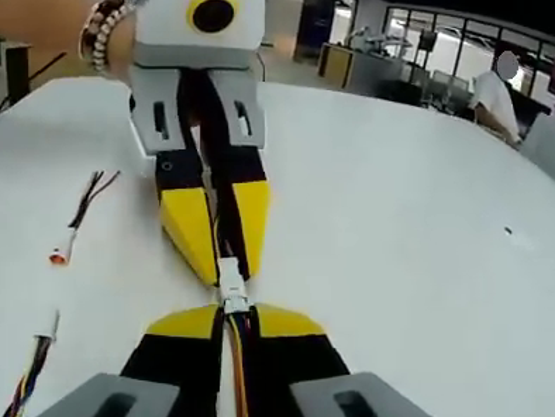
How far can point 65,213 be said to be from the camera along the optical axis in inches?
6.32

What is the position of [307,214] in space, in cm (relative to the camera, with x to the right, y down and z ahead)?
(2.3, 0.5, 22.1)

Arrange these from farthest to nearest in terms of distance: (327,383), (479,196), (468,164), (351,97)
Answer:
(351,97)
(468,164)
(479,196)
(327,383)

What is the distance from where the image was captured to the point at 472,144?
57.1cm

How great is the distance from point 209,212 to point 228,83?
85 mm

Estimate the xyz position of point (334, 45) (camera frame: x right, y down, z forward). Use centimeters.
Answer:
(109.0, -277.3, 456.6)

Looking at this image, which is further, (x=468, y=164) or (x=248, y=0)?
(x=468, y=164)

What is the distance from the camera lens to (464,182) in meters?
0.353

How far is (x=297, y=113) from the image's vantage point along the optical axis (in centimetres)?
43.9

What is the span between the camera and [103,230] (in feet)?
0.524

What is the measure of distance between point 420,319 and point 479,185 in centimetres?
30.9

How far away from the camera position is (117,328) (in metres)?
0.113

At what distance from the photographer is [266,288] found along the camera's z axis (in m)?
0.157

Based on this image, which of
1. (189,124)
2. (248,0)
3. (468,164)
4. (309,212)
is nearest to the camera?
(248,0)

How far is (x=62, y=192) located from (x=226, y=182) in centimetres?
13.2

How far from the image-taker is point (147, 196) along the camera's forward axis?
0.649 ft

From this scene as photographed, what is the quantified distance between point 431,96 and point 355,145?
5.451 metres

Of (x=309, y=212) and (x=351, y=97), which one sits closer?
(x=309, y=212)

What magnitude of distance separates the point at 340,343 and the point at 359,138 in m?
0.316

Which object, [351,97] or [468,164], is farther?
[351,97]

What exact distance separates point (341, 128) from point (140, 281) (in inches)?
14.01

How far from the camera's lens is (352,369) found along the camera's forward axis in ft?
0.407

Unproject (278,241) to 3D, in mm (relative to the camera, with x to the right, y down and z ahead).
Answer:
(1, 21, 190)
